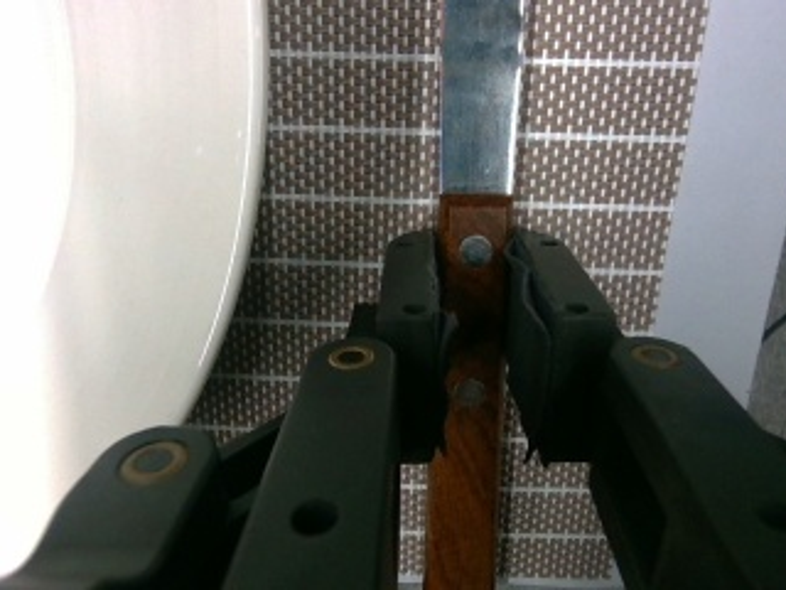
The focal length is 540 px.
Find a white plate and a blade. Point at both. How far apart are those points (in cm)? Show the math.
White plate: pixel (89, 99), depth ~ 9.1 cm
Blade: pixel (475, 158), depth ~ 9.3 cm
Gap in the image plane ~ 6.7 cm
Depth gap = 9.3 - 9.1 = 0.2 cm
Distance = sqrt(gap in the image plane**2 + depth gap**2) = sqrt(6.7**2 + 0.2**2) = 6.7 cm
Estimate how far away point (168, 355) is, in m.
0.089
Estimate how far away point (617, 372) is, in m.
0.072
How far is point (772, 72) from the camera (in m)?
0.096
